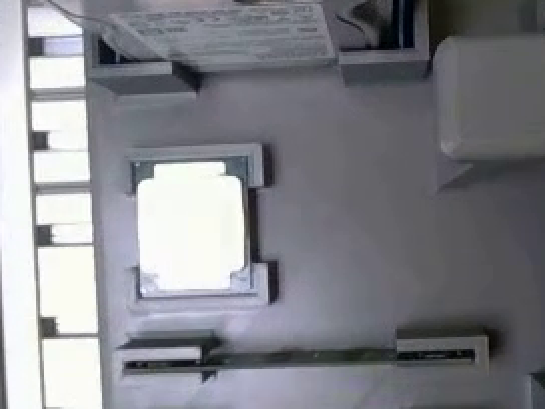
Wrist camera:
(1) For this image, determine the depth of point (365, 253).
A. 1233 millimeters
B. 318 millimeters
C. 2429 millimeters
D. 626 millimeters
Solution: B
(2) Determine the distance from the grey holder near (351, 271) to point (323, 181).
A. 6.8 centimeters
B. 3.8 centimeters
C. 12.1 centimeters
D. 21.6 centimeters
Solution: B
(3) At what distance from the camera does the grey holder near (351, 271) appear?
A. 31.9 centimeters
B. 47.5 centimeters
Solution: A
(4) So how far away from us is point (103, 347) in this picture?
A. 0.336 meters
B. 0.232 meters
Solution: A
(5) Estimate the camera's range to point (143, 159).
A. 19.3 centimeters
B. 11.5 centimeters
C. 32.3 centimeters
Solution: C
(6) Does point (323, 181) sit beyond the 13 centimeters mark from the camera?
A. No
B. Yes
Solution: B
